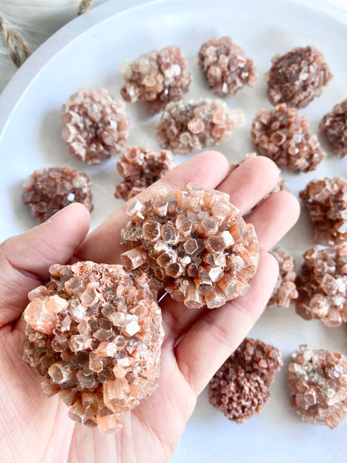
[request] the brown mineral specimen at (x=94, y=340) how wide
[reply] 4.7 cm, roughly.
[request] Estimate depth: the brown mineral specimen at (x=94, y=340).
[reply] 23.0 cm from the camera.
